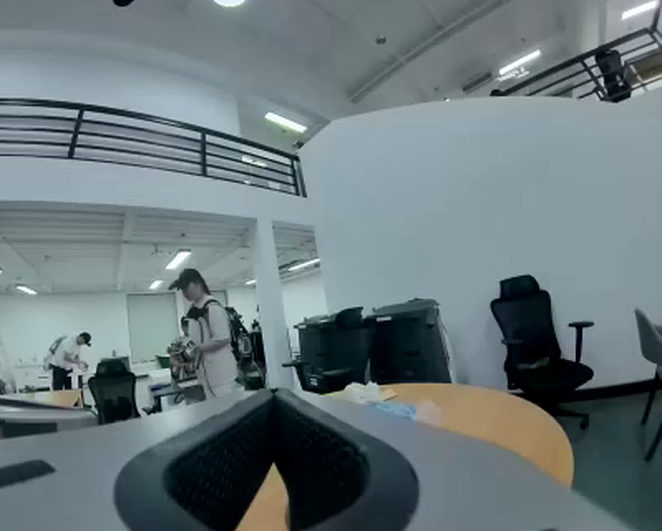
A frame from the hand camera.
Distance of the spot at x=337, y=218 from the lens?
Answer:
Around 128 inches
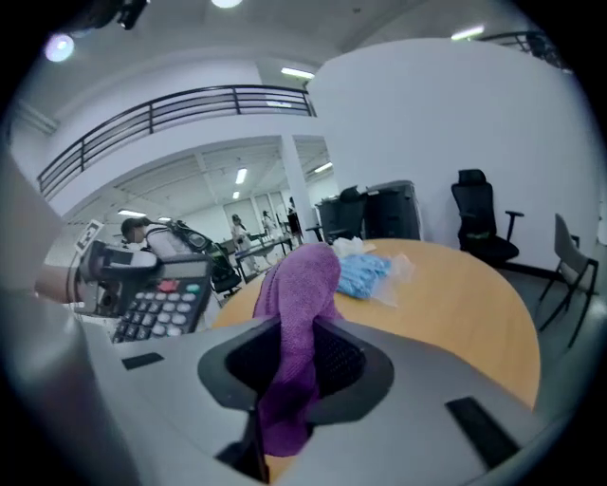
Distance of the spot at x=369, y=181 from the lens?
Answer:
Around 81 inches
